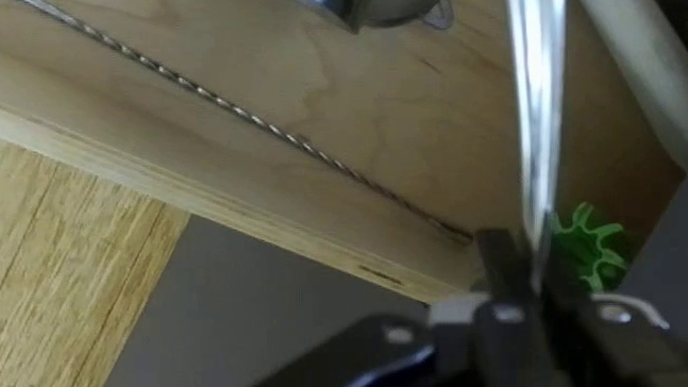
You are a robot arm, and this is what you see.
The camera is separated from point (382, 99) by 0.390 m.
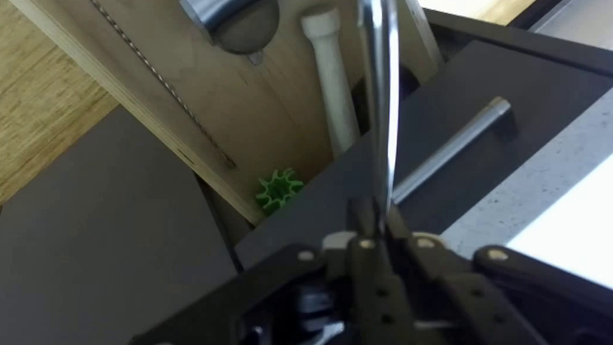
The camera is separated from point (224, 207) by 0.475 m.
